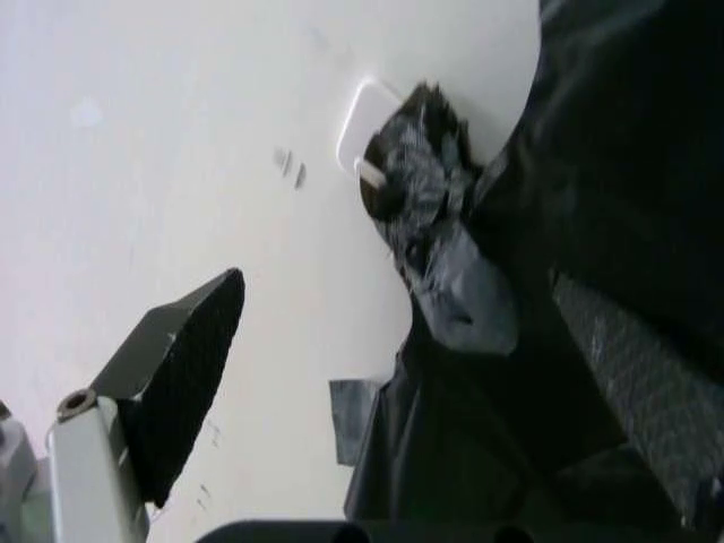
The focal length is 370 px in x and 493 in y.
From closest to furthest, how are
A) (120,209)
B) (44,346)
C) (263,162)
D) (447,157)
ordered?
(447,157) → (263,162) → (120,209) → (44,346)

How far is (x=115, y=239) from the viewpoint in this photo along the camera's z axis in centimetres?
40.5

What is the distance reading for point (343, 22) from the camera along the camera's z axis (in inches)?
8.90

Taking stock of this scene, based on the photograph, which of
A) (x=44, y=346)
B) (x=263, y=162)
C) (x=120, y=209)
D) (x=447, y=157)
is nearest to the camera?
(x=447, y=157)

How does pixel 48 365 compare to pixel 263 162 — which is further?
pixel 48 365

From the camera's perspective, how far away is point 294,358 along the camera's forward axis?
334mm

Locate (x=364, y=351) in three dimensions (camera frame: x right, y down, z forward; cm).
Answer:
(0.4, 4.4, 29.5)

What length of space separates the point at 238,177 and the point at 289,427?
7.39 inches

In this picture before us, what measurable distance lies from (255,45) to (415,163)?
14.8cm

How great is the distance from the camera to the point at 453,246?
0.173m

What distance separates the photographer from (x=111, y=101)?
342 millimetres

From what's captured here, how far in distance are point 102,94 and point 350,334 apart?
0.966ft

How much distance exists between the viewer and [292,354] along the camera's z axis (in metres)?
0.333

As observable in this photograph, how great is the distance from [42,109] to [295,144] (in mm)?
332

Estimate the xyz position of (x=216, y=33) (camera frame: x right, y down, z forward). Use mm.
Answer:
(-106, -136, 270)

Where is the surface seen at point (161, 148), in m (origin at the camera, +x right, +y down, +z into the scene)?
(-0.181, -0.088, 0.332)

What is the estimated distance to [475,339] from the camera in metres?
0.179

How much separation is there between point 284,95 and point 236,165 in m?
0.067

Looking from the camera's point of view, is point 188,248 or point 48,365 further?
point 48,365

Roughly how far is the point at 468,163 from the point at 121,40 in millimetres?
312

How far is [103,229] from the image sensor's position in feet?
1.344

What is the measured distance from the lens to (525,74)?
0.624 feet

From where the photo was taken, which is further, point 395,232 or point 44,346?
point 44,346
